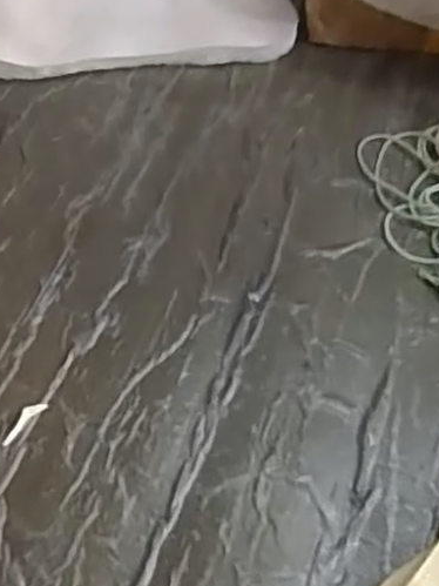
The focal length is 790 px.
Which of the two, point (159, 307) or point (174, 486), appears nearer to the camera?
point (174, 486)

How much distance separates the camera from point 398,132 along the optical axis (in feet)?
1.581

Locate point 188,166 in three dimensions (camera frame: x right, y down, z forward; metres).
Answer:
(-0.018, -0.075, 0.459)

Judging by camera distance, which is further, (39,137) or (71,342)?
(39,137)

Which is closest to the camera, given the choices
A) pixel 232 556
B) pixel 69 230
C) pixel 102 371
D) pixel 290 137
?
pixel 232 556

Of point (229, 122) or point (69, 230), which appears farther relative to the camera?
point (229, 122)

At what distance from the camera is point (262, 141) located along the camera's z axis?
1.563 ft

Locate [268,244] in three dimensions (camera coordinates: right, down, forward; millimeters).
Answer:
(27, -27, 437)

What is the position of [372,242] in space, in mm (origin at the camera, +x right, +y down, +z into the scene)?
(83, -28, 438)

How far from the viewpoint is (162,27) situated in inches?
19.91

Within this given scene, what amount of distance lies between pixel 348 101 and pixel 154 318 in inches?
7.76

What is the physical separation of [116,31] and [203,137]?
9.9cm

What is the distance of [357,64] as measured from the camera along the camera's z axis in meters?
0.517

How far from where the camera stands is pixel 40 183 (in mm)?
446

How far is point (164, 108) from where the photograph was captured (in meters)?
0.487

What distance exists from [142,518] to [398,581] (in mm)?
107

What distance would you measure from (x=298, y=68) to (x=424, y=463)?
0.877ft

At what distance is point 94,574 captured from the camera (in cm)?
33.5

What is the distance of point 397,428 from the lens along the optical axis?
1.245ft

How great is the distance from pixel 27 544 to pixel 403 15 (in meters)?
0.371

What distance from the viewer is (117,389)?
38.1cm

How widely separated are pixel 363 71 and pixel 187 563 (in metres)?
0.328

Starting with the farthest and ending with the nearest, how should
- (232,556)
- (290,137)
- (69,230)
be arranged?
(290,137)
(69,230)
(232,556)
